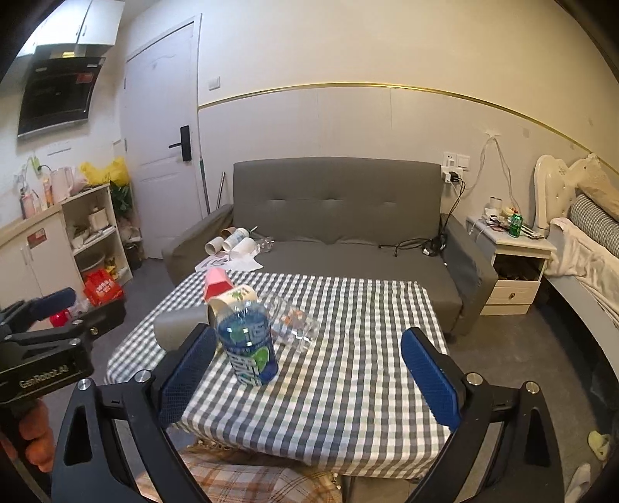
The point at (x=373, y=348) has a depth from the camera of 13.8 inches.
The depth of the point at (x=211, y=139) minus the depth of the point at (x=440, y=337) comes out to 37.6 inches.
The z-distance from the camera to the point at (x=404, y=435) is 8.4 inches.
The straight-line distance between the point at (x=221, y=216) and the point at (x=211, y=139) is 21.4 inches.
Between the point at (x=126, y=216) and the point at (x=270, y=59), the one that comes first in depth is the point at (x=270, y=59).
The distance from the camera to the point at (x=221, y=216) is 50.9 inches.
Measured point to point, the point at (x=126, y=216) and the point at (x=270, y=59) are 68.4 inches apart.
